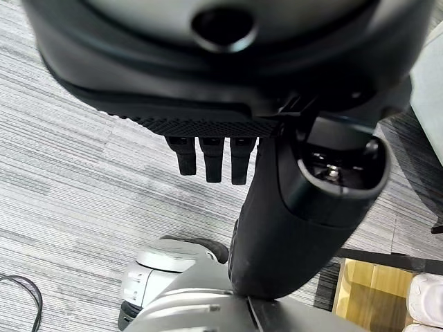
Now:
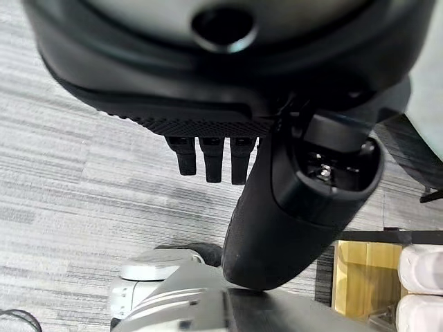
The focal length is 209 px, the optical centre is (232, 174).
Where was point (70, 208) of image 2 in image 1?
[86, 185]
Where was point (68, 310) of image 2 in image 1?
[69, 285]
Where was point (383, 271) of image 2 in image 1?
[386, 297]
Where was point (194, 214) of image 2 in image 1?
[204, 210]
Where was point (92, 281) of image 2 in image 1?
[96, 260]
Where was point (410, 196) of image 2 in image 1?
[422, 224]
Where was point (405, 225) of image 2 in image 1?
[413, 253]
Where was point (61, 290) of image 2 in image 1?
[64, 264]
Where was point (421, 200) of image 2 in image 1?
[433, 231]
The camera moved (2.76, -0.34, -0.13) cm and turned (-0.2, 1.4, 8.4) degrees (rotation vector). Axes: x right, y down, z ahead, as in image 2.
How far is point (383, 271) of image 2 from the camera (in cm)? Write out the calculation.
In image 1: (386, 297)
Lens distortion: small
With the camera's turn undone = (386, 297) rotated by (0.2, -1.4, -8.4) degrees = (394, 271)
Shift in x = 394 - 383 = 11 px
Pixels from centre = 394 - 232 = 162 px
Depth = (focal length * move right - pixels from centre * move ahead) / shift = (209 * 2.76 - 162 * (-0.13)) / 11 = (576.84 - (-21.06)) / 11 = 597.9 / 11 = 54.4 cm
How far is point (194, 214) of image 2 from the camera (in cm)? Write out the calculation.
In image 1: (204, 210)
Lens distortion: small
With the camera's turn undone = (204, 210) rotated by (0.2, -1.4, -8.4) degrees = (204, 213)
Shift in x = 204 - 194 = 10 px
Pixels from centre = 204 - 232 = -28 px
Depth = (focal length * move right - pixels from centre * move ahead) / shift = (209 * 2.76 - (-28) * (-0.13)) / 10 = (576.84 - 3.64) / 10 = 573.2 / 10 = 57.3 cm
